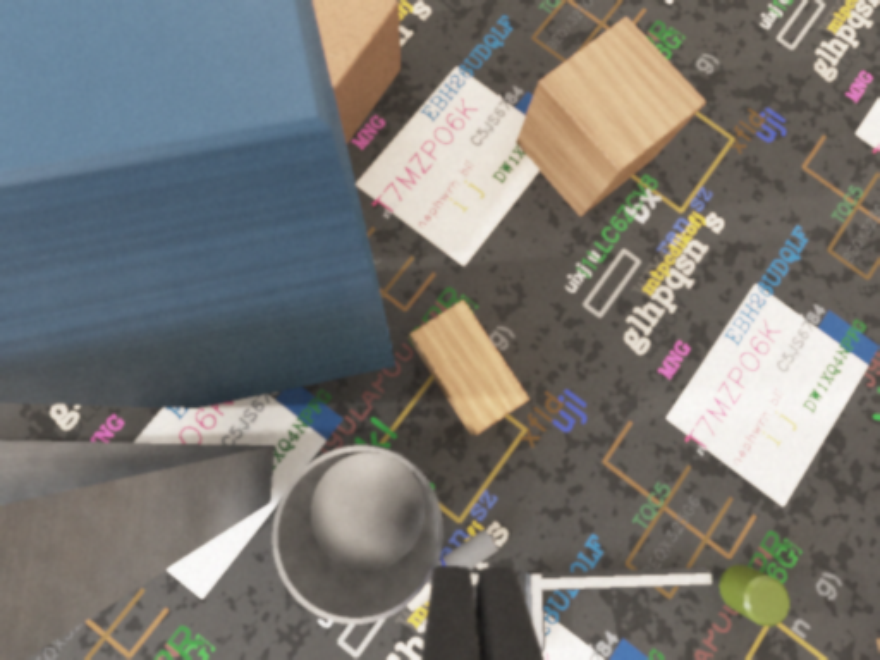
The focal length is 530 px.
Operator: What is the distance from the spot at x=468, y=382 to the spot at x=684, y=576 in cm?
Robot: approx. 13cm
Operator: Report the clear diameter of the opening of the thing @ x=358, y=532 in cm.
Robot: approx. 6cm
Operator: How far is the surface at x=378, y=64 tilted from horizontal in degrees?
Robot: approx. 90 deg
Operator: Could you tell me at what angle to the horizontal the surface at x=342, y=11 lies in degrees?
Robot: approx. 0 deg
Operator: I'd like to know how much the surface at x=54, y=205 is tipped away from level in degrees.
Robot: approx. 90 deg
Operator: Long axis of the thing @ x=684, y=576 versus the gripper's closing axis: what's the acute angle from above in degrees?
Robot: approx. 3 deg
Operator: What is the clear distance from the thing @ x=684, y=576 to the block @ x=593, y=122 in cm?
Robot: approx. 16cm
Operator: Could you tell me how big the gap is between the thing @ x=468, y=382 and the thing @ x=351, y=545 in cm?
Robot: approx. 3cm
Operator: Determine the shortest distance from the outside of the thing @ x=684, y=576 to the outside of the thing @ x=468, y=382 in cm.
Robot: approx. 6cm
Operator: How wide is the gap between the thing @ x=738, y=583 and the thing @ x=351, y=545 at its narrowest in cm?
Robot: approx. 13cm
